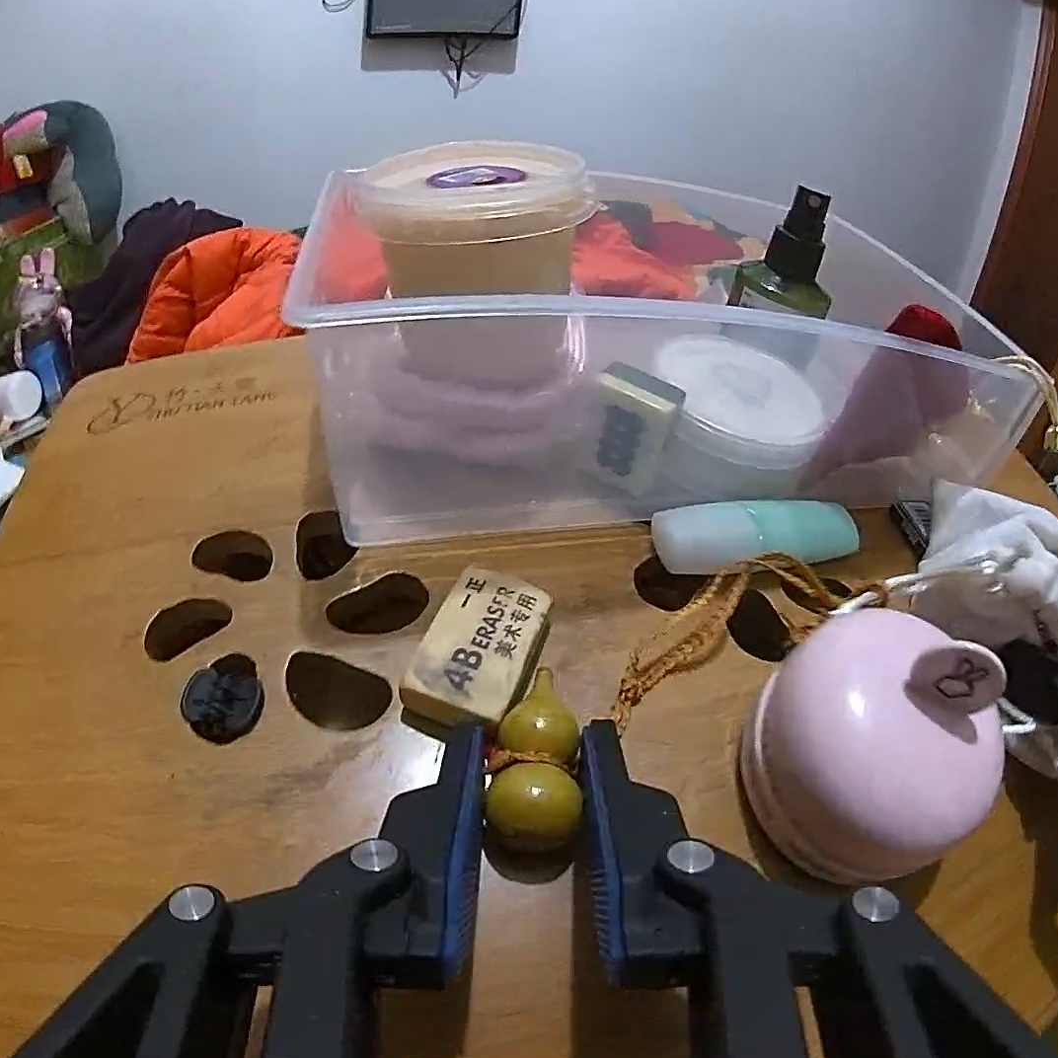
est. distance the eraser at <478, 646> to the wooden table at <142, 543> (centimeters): 11.3
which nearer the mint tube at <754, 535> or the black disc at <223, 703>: black disc
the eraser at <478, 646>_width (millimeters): 26
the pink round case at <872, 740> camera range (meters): 0.100
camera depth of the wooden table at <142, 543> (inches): 6.2
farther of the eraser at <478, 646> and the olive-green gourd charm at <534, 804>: eraser
